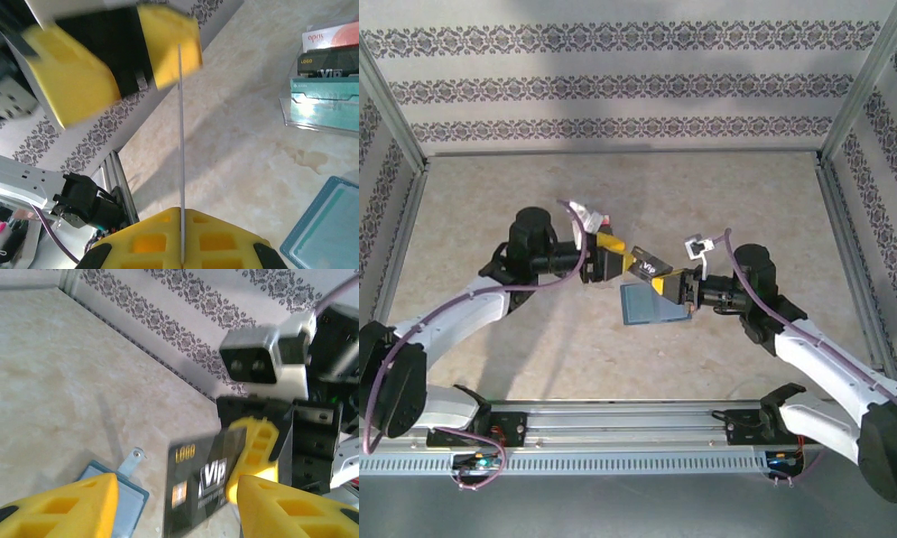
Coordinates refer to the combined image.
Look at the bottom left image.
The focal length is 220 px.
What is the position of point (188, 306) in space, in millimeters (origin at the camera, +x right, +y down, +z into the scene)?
(36, -285, 636)

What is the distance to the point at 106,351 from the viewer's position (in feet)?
1.831

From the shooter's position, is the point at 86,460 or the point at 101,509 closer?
the point at 101,509

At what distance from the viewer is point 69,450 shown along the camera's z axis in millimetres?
330

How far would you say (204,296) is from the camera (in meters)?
0.610

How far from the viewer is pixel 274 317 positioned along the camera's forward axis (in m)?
0.581

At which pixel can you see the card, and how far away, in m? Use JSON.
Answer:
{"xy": [201, 487], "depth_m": 0.125}

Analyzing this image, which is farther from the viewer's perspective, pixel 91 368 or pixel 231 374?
pixel 91 368

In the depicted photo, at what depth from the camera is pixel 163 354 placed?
730mm

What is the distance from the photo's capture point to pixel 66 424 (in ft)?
1.175

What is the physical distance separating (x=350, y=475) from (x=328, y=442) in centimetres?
26.2

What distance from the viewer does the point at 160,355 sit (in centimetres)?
73.3

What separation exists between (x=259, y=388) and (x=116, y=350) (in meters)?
0.469

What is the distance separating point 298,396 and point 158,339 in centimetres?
58.3

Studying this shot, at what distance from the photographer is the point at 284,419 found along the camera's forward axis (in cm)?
16.8

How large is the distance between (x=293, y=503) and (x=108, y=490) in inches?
2.53

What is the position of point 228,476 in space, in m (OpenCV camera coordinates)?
(0.036, 0.049, 0.149)

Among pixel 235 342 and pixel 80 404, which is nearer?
pixel 235 342
